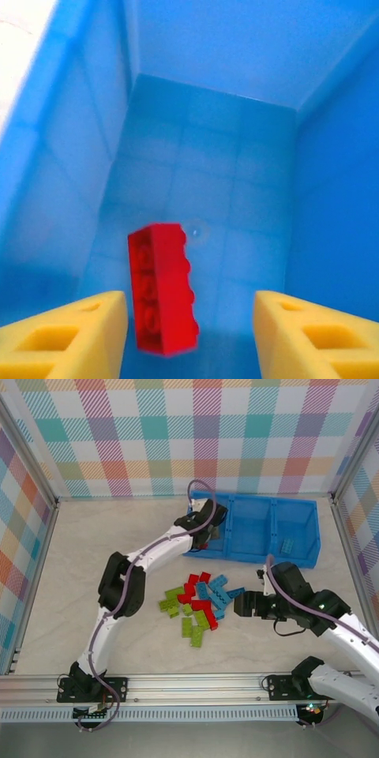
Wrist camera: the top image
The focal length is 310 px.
closer to camera: the red lego near x=163, y=288 or the spot at pixel x=271, y=333? Answer in JSON.
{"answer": "spot at pixel x=271, y=333"}
how far is it the red lego near x=163, y=288 to the spot at pixel x=144, y=117
(Unit: cm) Answer in JSON.
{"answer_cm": 12.6}
What's the depth of the spot at pixel x=359, y=194 in this frame? (Unit: cm) Answer in JSON.
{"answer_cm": 14.4}
dist the spot at pixel x=350, y=221 to the spot at pixel x=359, y=194? (Unit: cm) Answer in JSON.
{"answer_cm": 1.3}
Length of the straight line joining the spot at pixel x=271, y=333 and the spot at pixel x=234, y=300? (Unit: cm) Answer in JSON.
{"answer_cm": 11.9}
The spot at pixel x=350, y=221 is how far from the camera? (Unit: cm) Answer in JSON.
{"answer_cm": 14.6}
Depth of the spot at pixel x=250, y=164 from the viewer? (Unit: cm) Answer in JSON.
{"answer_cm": 22.0}
how far is it the spot at pixel x=250, y=164 to the spot at pixel x=7, y=141
(Unit: cm) Answer in JSON.
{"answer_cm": 16.2}
